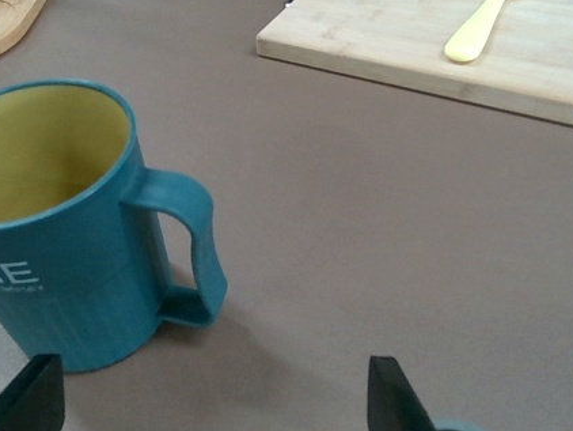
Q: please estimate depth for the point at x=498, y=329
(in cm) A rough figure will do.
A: Approx. 23 centimeters
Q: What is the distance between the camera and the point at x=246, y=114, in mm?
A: Approx. 346 millimeters
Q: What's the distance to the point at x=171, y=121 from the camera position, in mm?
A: Approx. 343 millimeters
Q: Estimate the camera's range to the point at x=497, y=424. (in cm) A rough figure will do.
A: Approx. 21 centimeters
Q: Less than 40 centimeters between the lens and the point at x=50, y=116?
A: Yep
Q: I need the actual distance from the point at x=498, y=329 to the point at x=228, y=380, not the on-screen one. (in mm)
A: Approx. 117 millimeters
